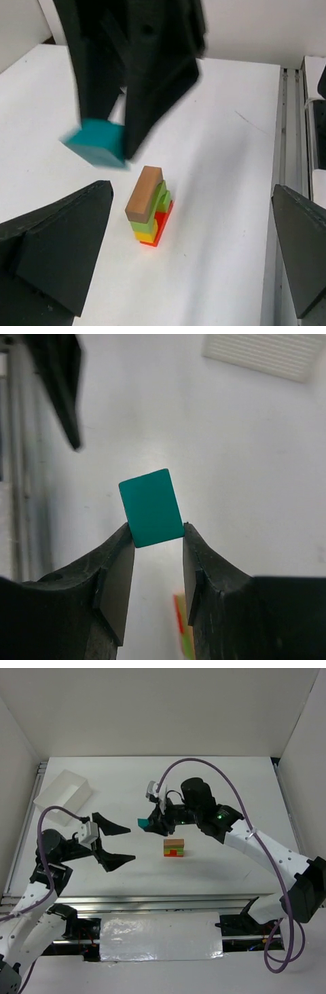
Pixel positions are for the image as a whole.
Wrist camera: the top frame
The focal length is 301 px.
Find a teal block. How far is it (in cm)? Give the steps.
Position in the image: (98, 141)
Edge pixels: (62, 138), (122, 146)
Apparent size = sqrt((122 - 62)^2 + (146 - 138)^2) = 61 px
Actual size: about 3.5 cm
Distance = focal length * actual size / apparent size = 301 * 3.5 / 61 = 17.3 cm
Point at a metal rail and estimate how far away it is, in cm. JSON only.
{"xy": [290, 124], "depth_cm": 61.7}
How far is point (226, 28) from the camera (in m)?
0.768
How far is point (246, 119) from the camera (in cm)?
61.3
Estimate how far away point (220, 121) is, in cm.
61.1
